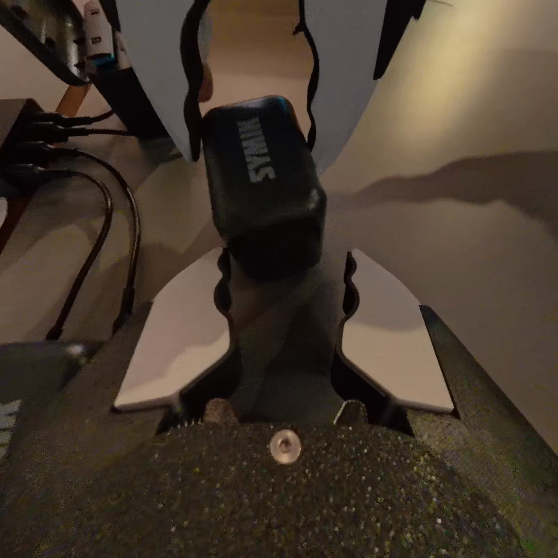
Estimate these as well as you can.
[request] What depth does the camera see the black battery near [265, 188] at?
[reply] 10.2 centimetres
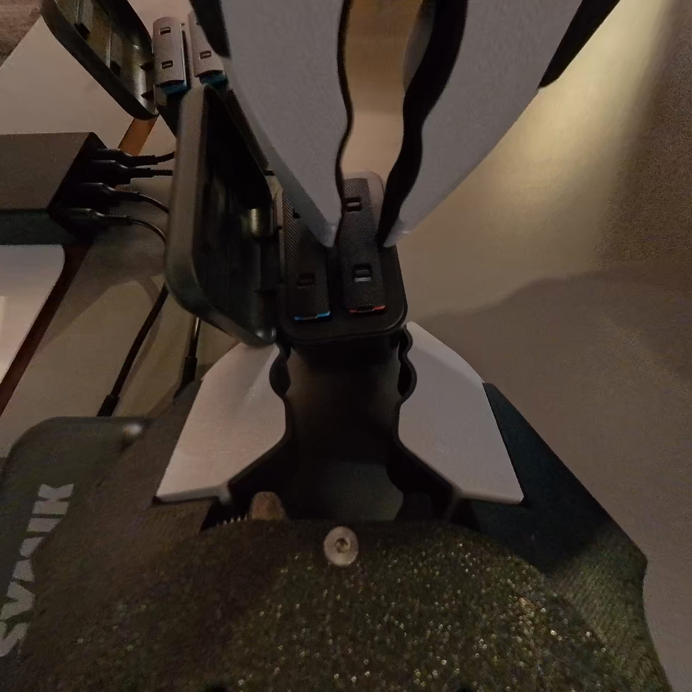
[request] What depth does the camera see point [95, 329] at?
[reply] 16.7 centimetres
